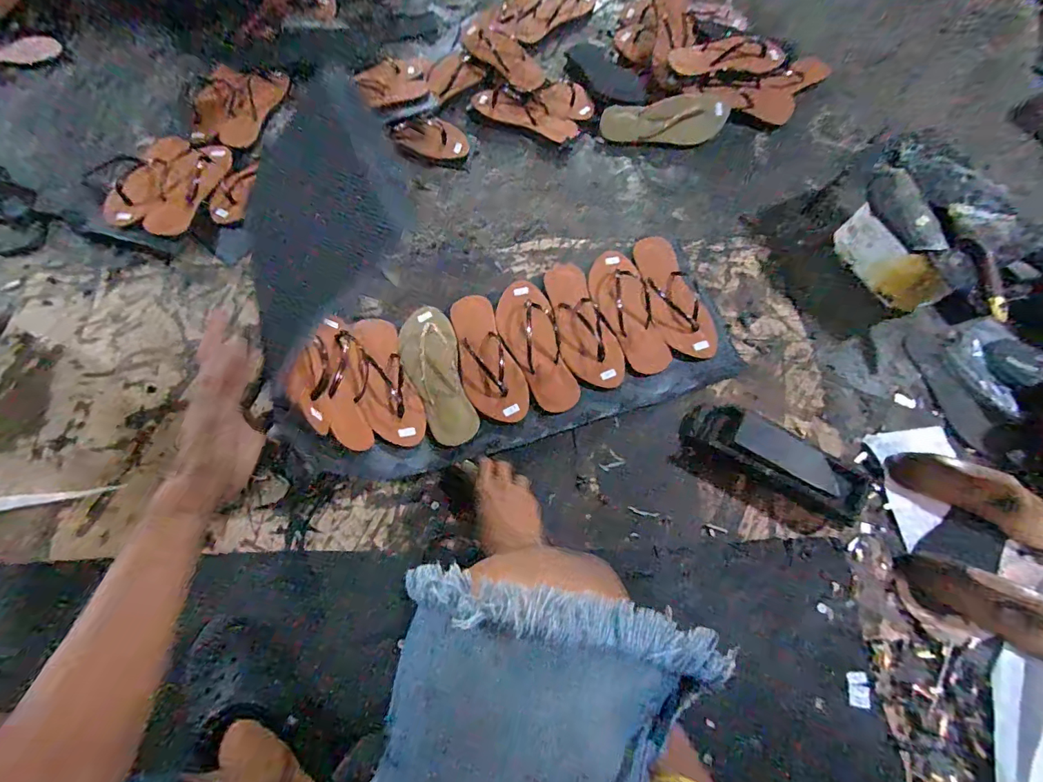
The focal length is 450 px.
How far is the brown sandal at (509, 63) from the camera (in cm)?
98.4
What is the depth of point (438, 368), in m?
0.70
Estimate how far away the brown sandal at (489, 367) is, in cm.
72.7
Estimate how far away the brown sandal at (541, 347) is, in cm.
73.6
